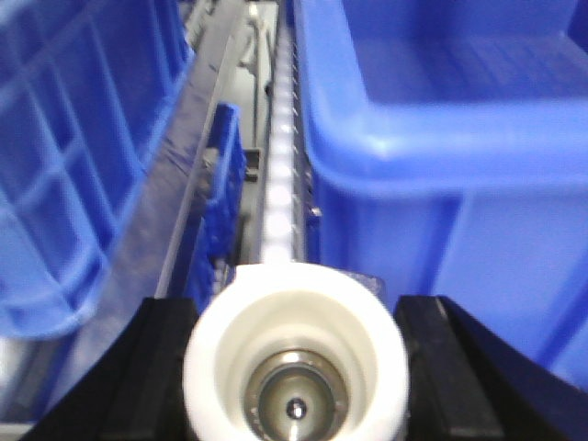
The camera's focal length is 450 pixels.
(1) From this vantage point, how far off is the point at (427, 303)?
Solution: 4.0 in
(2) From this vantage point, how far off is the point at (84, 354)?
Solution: 10.1 in
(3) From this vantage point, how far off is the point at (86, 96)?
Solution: 10.4 in
